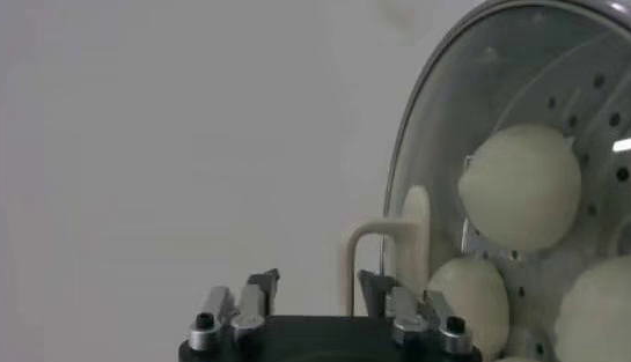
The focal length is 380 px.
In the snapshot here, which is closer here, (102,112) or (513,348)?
(513,348)

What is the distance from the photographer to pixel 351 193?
0.530 m

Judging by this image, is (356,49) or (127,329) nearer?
(127,329)

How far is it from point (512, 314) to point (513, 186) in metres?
0.110

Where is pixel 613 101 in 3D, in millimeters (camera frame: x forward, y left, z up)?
(202, -156, 42)

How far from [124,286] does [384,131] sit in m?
0.410

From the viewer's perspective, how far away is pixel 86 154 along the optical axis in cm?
50.3

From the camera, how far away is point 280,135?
52.9 cm

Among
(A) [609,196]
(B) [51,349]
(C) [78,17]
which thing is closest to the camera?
(A) [609,196]

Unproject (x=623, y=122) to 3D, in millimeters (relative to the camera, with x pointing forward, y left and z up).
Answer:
(197, -157, 30)

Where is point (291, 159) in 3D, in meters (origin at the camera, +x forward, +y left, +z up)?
(0.527, 0.034, 0.030)

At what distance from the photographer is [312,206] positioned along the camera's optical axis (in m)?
0.524

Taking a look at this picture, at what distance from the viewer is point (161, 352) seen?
48.9 cm

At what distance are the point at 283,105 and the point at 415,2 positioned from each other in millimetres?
247

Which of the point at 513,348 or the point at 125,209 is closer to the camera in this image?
the point at 513,348

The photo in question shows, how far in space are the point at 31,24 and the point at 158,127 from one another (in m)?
0.225

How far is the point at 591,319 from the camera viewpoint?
154mm

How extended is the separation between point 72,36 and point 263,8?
0.267 meters

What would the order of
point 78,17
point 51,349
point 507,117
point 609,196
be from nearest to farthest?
point 609,196 → point 507,117 → point 51,349 → point 78,17

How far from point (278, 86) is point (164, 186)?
20.8cm

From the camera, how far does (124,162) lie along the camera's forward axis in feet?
1.663

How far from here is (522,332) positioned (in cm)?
26.1

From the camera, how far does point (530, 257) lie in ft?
0.860
